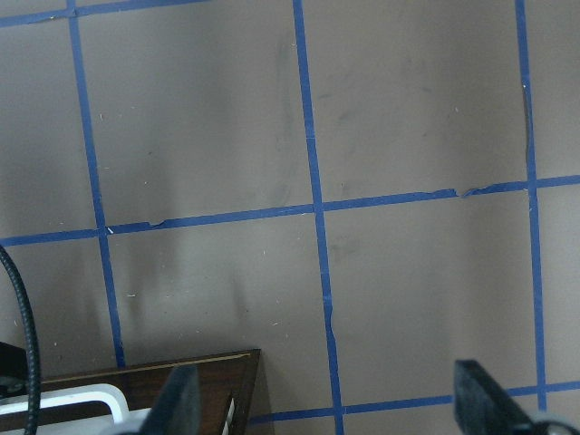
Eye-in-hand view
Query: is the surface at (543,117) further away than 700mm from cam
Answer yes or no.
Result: No
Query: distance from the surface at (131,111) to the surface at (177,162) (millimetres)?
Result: 73mm
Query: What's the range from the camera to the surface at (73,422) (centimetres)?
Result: 36.5cm
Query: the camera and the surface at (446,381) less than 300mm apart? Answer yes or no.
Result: No
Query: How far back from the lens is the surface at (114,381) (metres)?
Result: 0.455m
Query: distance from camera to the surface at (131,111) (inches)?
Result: 18.0in
